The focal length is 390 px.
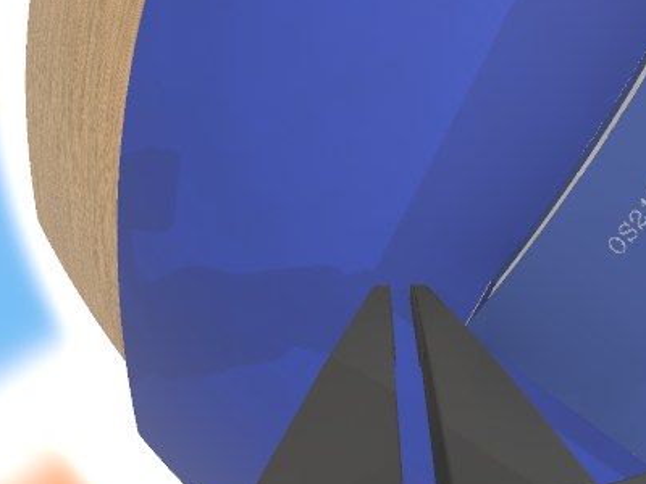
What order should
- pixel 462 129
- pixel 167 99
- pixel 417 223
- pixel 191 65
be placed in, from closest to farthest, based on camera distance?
pixel 462 129, pixel 417 223, pixel 191 65, pixel 167 99

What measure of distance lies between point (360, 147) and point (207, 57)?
0.314 ft

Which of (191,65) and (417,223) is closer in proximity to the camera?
(417,223)

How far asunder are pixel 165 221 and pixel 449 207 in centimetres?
19.6

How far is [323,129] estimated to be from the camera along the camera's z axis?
0.488ft

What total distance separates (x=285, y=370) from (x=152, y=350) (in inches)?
8.97

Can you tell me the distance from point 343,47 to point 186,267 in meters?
0.185

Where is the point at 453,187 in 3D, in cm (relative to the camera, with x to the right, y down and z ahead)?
(4.3, -1.8, 12.6)

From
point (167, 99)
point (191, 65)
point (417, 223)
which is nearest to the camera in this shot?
point (417, 223)

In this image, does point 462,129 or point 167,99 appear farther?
point 167,99

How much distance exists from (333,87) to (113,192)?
8.859 feet

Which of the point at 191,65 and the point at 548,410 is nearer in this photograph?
the point at 548,410

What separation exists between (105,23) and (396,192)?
247.1 centimetres

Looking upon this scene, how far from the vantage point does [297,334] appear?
0.210m

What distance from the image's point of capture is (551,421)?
133mm

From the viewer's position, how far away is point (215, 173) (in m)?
0.200

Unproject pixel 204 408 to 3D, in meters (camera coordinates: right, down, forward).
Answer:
(-0.125, 0.168, 0.365)

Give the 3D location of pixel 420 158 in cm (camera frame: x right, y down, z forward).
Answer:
(3.3, -2.9, 12.9)

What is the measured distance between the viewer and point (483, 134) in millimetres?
112

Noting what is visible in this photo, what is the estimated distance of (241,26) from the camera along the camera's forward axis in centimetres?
15.3

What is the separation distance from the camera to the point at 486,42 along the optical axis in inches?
3.94

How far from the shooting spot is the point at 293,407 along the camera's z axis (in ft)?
0.818

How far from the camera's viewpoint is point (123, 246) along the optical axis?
32.3 cm
